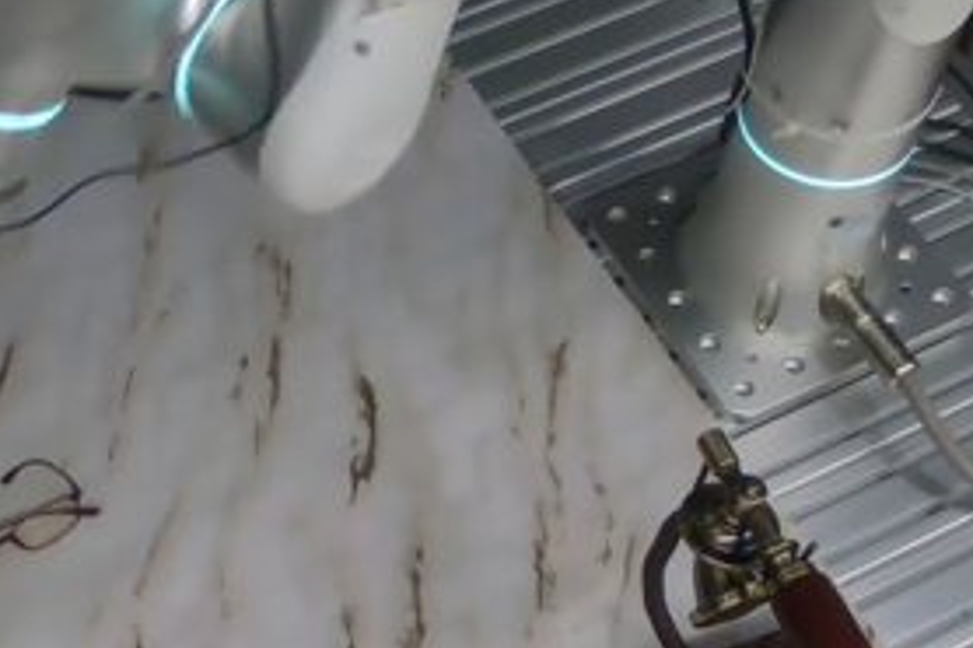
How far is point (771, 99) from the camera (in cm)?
105.4
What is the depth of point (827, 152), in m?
1.060
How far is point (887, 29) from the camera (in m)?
0.963
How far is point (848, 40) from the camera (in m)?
0.980
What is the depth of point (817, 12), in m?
0.983
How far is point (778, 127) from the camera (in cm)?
106.4
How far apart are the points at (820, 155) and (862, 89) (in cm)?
6.3
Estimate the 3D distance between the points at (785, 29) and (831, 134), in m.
0.076
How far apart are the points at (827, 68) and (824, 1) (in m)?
0.044
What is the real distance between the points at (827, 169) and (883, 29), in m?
0.124
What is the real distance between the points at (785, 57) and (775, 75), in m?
0.018
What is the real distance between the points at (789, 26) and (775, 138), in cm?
8.4
